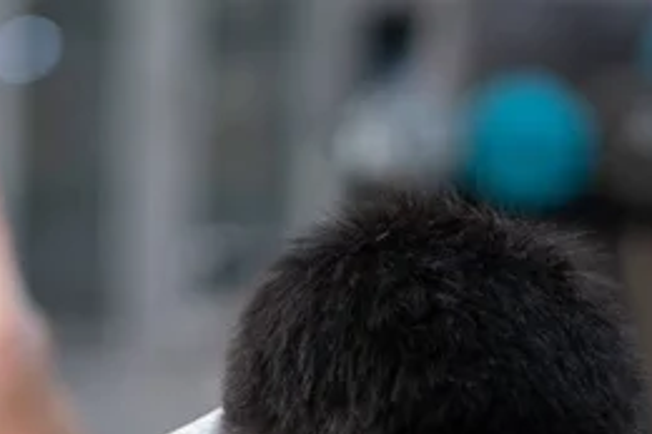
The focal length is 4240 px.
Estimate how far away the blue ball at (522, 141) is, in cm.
457.0
